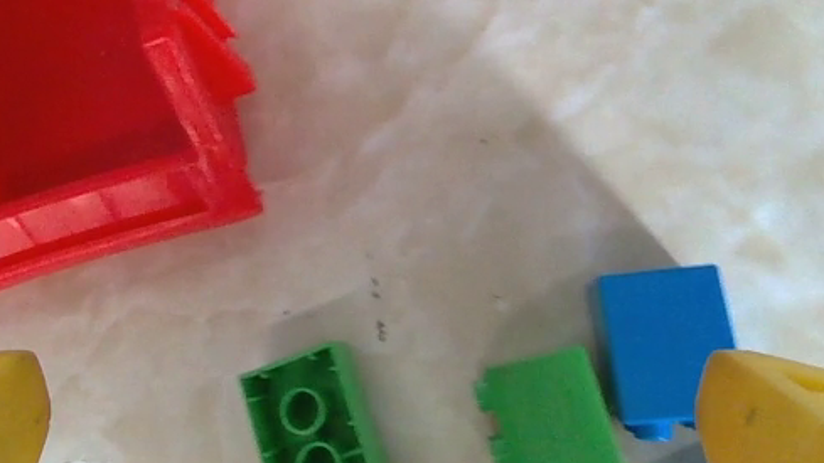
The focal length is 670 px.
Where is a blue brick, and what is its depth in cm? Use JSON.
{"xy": [659, 344], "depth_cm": 17.4}
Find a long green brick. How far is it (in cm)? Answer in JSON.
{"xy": [321, 448], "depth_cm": 19.9}
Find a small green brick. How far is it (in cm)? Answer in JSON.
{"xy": [551, 411], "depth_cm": 17.6}
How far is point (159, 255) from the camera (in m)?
0.243
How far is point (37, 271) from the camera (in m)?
0.219
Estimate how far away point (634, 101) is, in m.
0.226
